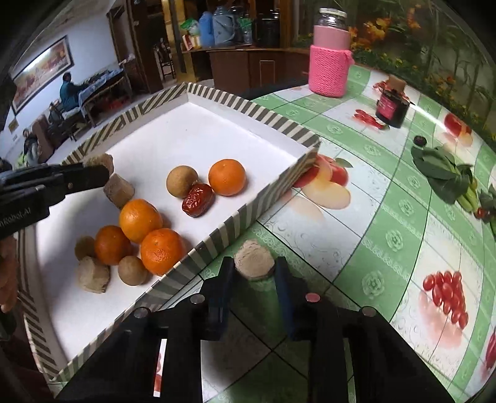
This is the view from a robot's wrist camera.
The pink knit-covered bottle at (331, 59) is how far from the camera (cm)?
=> 22.9cm or so.
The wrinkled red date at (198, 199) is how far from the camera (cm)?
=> 14.1cm or so.
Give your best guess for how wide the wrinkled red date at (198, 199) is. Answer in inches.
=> 0.8in wide.
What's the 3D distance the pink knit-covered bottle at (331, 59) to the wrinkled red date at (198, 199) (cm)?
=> That's roughly 32.5cm.
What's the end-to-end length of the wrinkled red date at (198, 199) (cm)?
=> Roughly 2.8cm.
